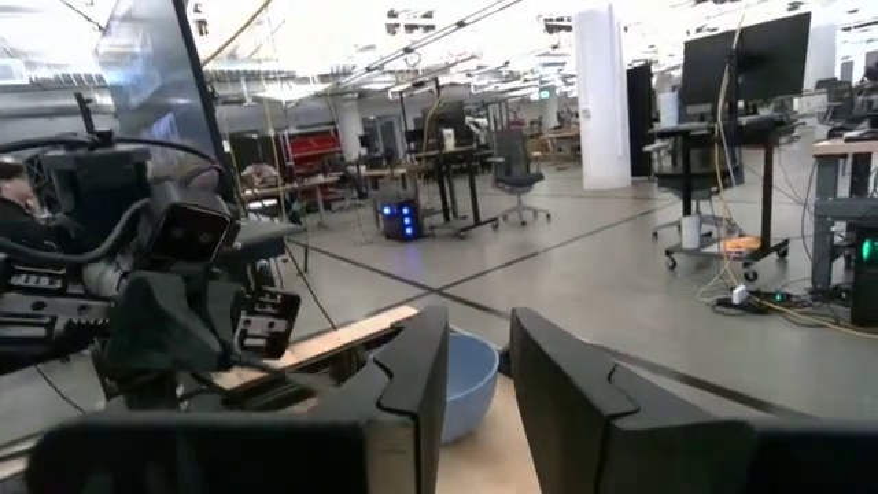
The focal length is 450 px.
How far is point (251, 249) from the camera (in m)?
1.02
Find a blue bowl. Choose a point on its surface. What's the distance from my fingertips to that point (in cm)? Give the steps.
Where the fingertips would meet: pixel (482, 324), depth ≈ 10.9 cm
Blue bowl: pixel (473, 358), depth ≈ 49.2 cm
Ahead = object depth - fingertip depth = 49.2 - 10.9 = 38.3 cm
Right of the fingertips ≈ 2.8 cm
Down from the fingertips ≈ 10.3 cm
Straight-line distance = sqrt(ahead^2 + right^2 + down^2) = sqrt(38.3^2 + 2.8^2 + 10.3^2) = 39.8 cm
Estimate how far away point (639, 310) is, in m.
2.67
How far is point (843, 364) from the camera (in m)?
1.90
